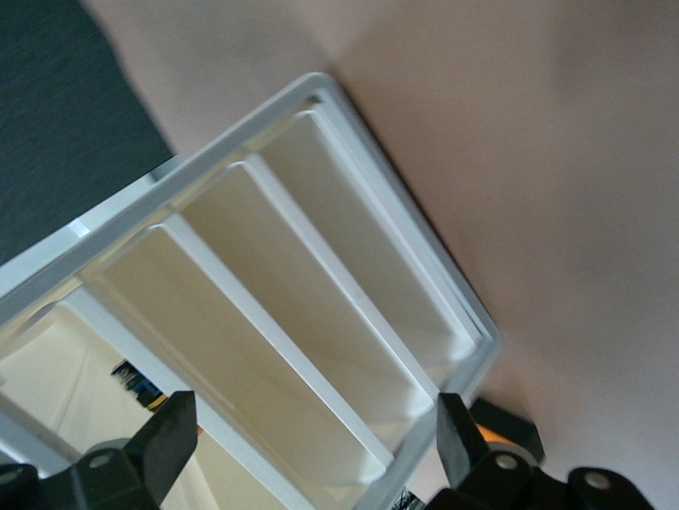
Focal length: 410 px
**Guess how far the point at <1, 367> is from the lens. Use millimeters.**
236 mm

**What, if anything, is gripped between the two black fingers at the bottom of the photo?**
Nothing clearly gripped

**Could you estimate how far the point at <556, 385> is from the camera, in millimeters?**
369 mm

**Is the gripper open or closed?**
The gripper is open.

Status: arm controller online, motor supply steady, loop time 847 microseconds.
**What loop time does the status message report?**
The reported loop time is 847 microseconds.

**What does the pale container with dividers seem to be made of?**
Plastic

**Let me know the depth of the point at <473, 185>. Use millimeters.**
284 mm

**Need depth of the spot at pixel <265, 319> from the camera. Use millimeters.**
277 mm

